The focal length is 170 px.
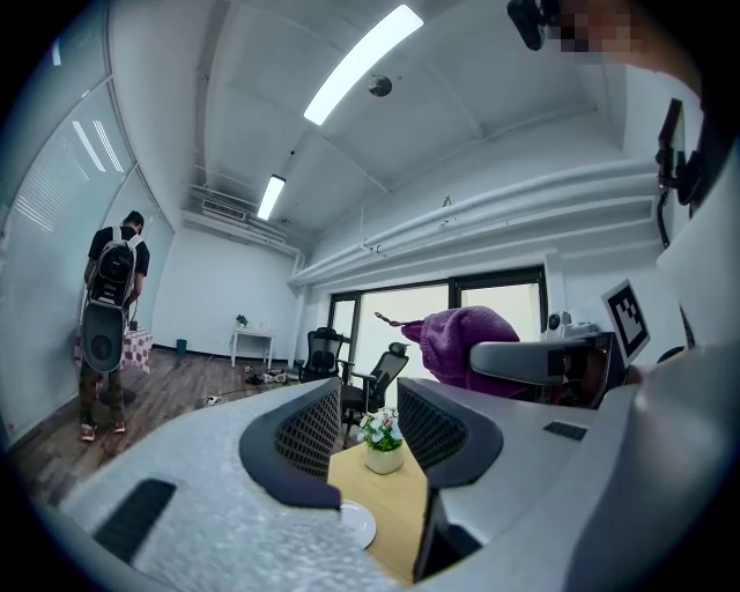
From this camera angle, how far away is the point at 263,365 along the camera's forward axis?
3.277m

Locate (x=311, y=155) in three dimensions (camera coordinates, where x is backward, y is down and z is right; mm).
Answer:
(-2102, -2007, -869)

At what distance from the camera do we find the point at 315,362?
231.6cm

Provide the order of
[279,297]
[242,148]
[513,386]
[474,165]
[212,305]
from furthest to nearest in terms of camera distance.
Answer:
1. [279,297]
2. [212,305]
3. [242,148]
4. [474,165]
5. [513,386]

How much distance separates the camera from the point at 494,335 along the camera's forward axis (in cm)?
11.7

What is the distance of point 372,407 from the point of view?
1.611 m

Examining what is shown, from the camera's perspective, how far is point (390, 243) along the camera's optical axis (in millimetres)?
1821

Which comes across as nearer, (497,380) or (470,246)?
(497,380)

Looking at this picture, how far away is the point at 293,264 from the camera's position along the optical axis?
4.260 metres

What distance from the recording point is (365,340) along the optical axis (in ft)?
9.159

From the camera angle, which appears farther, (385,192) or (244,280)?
(244,280)

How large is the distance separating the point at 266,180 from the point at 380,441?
3.751 m

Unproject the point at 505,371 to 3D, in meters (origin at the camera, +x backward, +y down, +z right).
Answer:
(-0.092, 0.051, 0.087)

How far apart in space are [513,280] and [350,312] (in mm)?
2593

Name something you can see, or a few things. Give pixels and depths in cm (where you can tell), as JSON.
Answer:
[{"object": "plate", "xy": [352, 526]}, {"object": "cloth", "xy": [456, 341], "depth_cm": 12.0}]

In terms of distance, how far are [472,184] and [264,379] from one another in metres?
3.999

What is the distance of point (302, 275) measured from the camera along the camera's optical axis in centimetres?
332.4

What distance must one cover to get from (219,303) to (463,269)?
14.616ft
